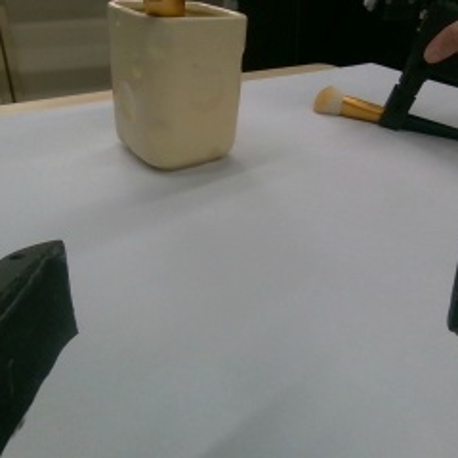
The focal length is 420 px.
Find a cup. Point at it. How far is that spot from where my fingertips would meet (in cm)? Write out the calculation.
Where the fingertips would meet: pixel (255, 256), depth: about 11.4 cm
Cup: pixel (174, 86), depth: about 28.0 cm
Ahead = object depth - fingertip depth = 28.0 - 11.4 = 16.6 cm
Right of the fingertips: about -4.0 cm
Down from the fingertips: about -10.4 cm
Total distance = sqrt(ahead^2 + right^2 + down^2) = sqrt(16.6^2 + (-4.0)^2 + (-10.4)^2) = 20.0 cm
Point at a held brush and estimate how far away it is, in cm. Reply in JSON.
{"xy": [344, 104], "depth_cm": 45.5}
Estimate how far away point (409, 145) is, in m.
0.403
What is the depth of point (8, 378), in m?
0.069
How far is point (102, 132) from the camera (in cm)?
37.7
